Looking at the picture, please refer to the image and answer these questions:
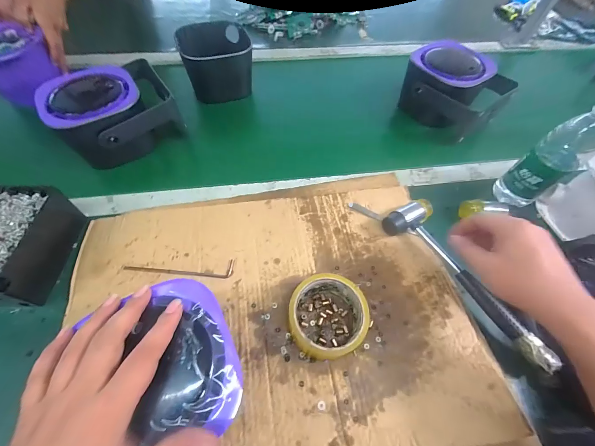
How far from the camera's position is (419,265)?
1.248ft

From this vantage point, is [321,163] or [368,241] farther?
[321,163]

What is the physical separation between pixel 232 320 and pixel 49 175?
3.518 feet

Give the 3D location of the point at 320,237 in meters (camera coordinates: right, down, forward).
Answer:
(0.034, 0.022, 0.394)

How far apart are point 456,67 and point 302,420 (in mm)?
634

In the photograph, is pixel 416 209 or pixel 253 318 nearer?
pixel 253 318

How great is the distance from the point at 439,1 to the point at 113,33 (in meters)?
1.075

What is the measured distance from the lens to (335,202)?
43.1 centimetres

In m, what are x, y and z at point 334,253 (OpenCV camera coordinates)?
(0.053, 0.044, 0.384)

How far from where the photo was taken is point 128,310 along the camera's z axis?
219 millimetres

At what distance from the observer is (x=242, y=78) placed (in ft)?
1.842

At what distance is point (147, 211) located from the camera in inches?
15.78

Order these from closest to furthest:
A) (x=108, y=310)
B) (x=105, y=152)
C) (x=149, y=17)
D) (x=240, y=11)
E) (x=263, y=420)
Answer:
(x=108, y=310), (x=263, y=420), (x=105, y=152), (x=240, y=11), (x=149, y=17)

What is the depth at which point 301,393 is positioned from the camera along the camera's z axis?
0.970ft

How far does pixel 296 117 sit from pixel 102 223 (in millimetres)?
458

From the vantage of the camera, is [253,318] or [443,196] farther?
[443,196]

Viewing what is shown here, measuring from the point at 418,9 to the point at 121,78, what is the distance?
0.865 meters

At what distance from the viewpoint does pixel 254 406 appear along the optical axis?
0.288 metres

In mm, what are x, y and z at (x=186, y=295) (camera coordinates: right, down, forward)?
(-104, 68, 249)

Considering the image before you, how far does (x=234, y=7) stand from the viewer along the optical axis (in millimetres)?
797

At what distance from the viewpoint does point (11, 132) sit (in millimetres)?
758

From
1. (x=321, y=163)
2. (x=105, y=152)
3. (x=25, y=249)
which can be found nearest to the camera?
(x=25, y=249)

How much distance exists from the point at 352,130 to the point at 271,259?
17.08 inches
